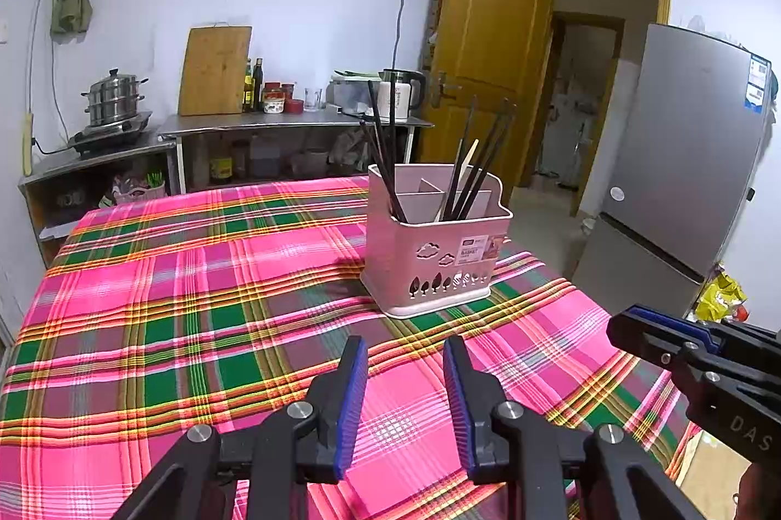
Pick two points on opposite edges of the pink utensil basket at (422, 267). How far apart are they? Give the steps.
True size ≈ 18.0 cm
Edge pixels: (432, 311), (442, 164)
Size in pixels = √((442 − 432)² + (311 − 164)²) = 147 px
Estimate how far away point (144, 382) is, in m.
0.219
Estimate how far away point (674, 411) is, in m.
0.272
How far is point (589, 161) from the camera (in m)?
2.763
